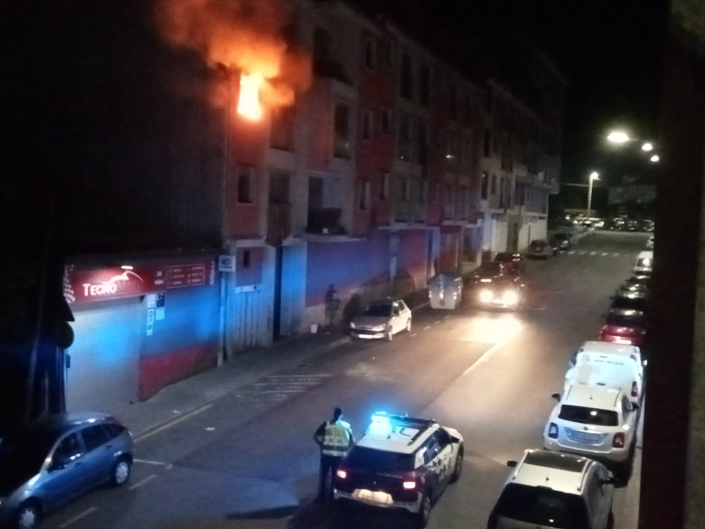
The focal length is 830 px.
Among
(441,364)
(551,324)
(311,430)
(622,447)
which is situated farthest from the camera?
(551,324)

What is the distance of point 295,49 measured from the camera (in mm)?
25797

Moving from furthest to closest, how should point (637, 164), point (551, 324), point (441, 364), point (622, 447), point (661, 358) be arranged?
point (637, 164), point (551, 324), point (441, 364), point (622, 447), point (661, 358)

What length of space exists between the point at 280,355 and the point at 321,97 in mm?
8764

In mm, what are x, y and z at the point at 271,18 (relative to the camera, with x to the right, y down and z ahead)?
(-2430, -7382, 24884)

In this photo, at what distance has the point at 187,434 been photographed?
16.6 meters

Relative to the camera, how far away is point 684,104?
2.73 metres

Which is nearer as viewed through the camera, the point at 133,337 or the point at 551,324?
the point at 133,337

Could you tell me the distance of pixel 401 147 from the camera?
116ft

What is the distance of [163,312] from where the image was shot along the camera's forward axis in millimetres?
19939

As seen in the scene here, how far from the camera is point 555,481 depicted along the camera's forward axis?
10599mm

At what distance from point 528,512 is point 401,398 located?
9.47 metres

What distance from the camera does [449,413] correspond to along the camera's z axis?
1839 centimetres

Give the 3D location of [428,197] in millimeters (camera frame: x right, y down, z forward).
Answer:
(3621, -3150, 39281)

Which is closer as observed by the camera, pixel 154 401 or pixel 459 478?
pixel 459 478

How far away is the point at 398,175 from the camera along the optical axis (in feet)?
116

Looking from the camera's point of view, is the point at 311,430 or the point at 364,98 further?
the point at 364,98

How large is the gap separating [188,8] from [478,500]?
49.6ft

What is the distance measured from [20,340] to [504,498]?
29.2ft

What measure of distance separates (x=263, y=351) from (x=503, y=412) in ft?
28.3

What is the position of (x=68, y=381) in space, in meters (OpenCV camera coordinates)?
(-5.80, 2.39, 16.92)

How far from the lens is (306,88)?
26664 mm

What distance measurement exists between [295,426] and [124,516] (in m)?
5.34
